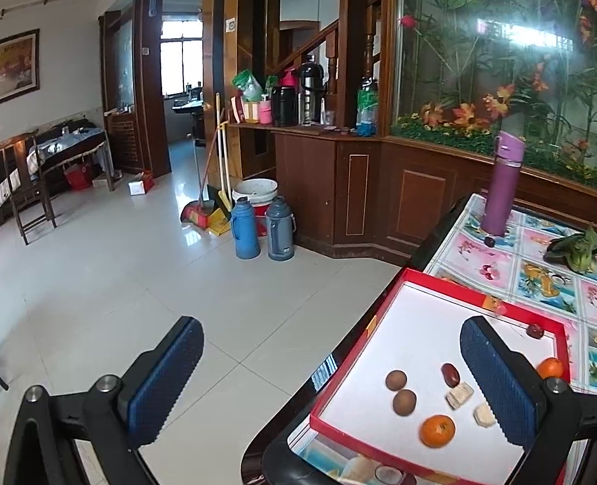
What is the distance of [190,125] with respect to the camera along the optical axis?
4252mm

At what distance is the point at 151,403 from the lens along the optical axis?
7.1 centimetres

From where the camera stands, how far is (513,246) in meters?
0.517

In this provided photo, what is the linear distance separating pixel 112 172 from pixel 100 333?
243.2 centimetres

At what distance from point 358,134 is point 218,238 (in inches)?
45.45

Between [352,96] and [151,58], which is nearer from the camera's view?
[352,96]

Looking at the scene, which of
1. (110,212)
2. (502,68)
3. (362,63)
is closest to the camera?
(502,68)

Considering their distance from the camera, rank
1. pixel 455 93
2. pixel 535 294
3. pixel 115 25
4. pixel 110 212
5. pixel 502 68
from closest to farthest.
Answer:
pixel 535 294
pixel 502 68
pixel 455 93
pixel 110 212
pixel 115 25

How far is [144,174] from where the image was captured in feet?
9.886

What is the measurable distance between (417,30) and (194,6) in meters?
4.711

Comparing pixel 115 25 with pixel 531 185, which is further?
pixel 115 25

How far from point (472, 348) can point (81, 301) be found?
1.946 meters

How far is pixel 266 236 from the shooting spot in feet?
6.226

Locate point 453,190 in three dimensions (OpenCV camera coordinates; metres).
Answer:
(0.752, -0.251, 1.330)

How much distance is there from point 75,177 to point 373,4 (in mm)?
3682

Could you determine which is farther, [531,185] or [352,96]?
[352,96]

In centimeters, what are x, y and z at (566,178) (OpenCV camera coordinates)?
(121.3, -28.8, 96.6)

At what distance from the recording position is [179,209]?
2481mm

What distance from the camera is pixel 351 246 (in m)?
1.766

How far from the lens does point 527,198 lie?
43.42 inches

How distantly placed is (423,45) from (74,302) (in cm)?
235.5

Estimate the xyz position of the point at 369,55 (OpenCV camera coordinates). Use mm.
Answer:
(373, -1047, 1445)

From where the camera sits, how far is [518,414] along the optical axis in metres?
0.056
